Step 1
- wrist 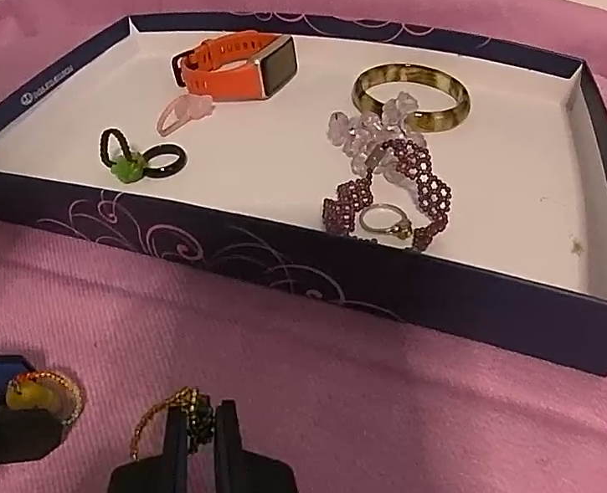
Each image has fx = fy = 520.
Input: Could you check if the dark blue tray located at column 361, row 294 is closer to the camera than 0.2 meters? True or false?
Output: True
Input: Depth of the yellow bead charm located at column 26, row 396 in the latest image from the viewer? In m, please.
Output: 0.130 meters
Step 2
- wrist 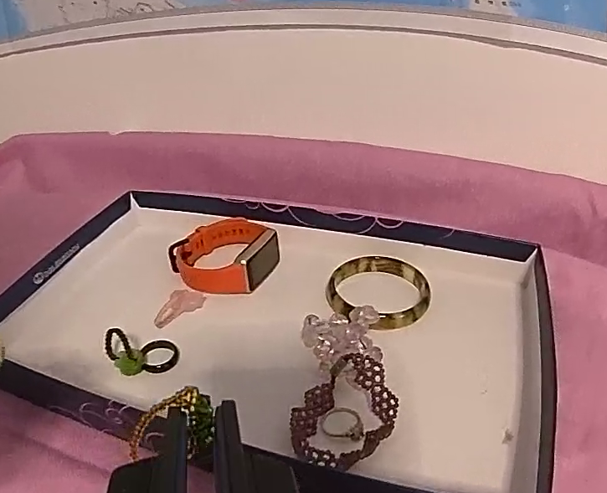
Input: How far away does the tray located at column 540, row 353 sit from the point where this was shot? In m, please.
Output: 0.238 meters
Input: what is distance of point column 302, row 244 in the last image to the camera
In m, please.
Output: 0.345 meters
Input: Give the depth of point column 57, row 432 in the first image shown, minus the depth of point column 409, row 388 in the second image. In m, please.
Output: -0.118 meters
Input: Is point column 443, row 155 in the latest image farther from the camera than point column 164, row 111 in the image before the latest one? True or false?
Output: True
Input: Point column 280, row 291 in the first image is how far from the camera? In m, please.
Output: 0.173 meters
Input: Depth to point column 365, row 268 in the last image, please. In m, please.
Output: 0.325 meters
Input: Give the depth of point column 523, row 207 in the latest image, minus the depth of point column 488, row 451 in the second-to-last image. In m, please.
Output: 0.235 meters
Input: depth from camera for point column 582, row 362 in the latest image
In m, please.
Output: 0.252 meters
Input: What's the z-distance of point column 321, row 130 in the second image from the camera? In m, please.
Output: 0.418 meters
